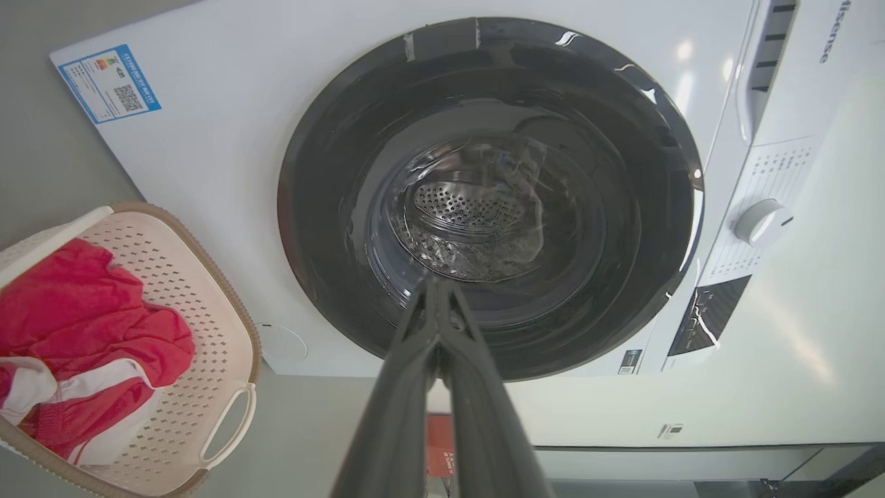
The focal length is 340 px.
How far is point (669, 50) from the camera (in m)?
0.346
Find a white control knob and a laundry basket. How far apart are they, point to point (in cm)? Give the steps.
White control knob: pixel (763, 222), depth ≈ 42.5 cm
Laundry basket: pixel (161, 467), depth ≈ 40.2 cm
Offset in the image plane ≈ 82.0 cm
Depth offset = 42.5 - 40.2 = 2.3 cm
Distance = √(offset in the image plane² + depth offset²) = √(82.0² + 2.3²) = 82.0 cm
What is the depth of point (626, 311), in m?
0.467
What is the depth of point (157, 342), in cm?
43.0
